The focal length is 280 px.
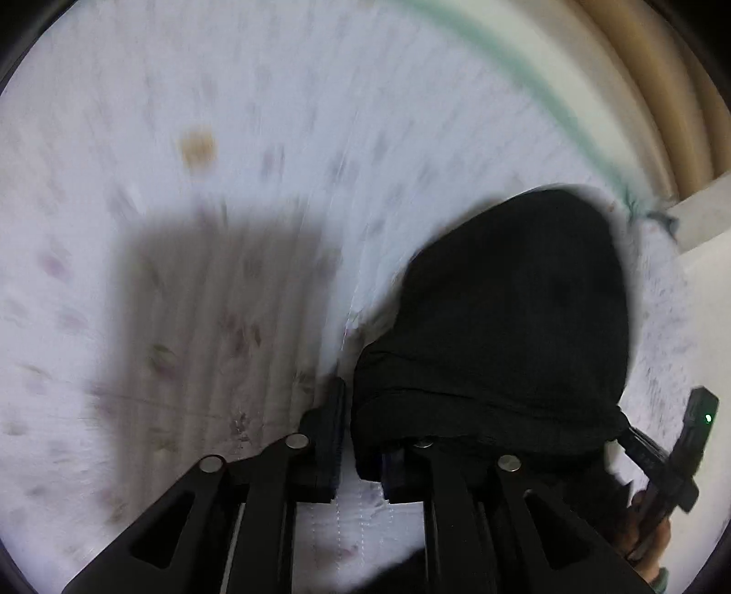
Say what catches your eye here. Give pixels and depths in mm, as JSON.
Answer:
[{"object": "black garment", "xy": [503, 320], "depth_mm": 108}, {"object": "floral bedsheet", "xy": [228, 114], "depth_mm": 85}]

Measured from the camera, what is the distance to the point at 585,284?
4.73 inches

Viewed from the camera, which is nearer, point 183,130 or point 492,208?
point 183,130

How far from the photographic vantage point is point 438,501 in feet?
0.17

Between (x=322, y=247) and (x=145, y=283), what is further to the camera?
(x=322, y=247)

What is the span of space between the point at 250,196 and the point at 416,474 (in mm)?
104

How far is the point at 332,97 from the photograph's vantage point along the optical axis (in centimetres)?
10.6

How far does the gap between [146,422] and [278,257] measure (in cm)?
7.3

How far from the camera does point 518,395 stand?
0.11 metres

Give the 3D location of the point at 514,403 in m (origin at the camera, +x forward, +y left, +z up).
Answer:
(0.105, -0.067, -0.040)

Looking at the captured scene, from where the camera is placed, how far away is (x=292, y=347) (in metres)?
0.09

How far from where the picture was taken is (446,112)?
0.439ft

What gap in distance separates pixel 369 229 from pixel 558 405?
0.12 metres

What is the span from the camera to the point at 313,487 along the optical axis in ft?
0.20

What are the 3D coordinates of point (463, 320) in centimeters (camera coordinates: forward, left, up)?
(10.3, -4.0, -0.3)

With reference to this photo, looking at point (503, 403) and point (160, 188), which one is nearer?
point (160, 188)

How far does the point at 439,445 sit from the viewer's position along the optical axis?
7.7cm

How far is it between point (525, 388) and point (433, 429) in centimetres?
5.5
